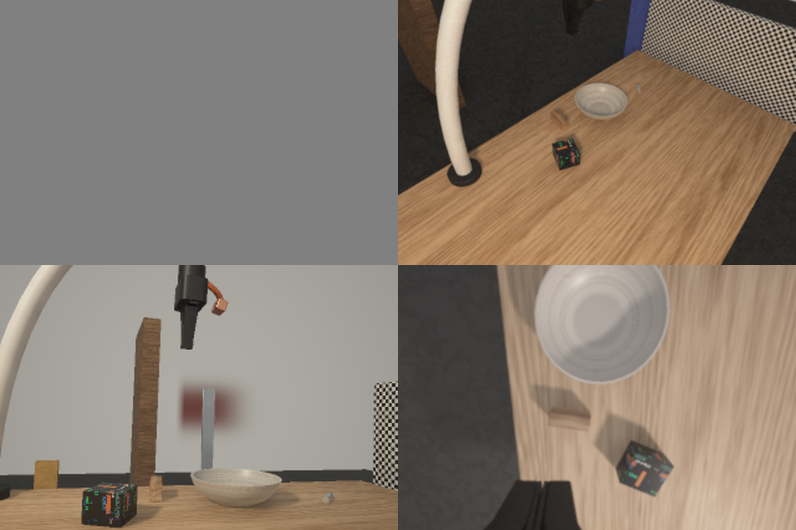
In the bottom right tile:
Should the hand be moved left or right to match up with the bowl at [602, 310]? right
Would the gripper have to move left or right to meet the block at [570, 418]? right
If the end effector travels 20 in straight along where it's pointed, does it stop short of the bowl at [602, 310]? no
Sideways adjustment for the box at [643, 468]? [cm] 13.5 cm right
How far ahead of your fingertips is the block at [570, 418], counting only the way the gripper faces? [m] ~0.281 m
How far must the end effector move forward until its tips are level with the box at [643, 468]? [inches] ~10.4 in
